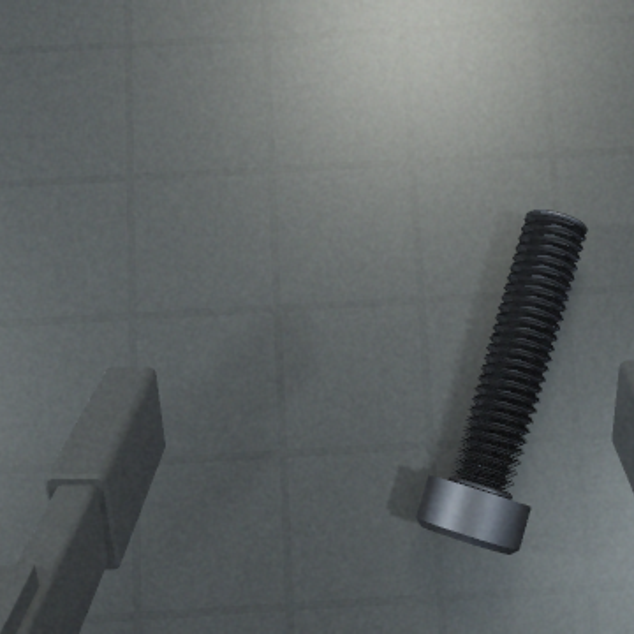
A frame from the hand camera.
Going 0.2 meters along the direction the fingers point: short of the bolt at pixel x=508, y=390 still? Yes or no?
no
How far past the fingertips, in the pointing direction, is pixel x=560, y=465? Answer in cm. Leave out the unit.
11.1
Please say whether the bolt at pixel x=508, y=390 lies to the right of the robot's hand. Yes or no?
yes
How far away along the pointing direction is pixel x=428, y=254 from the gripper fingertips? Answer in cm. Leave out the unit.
14.8
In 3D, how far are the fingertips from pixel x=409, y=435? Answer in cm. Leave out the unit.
14.0
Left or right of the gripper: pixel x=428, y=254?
right
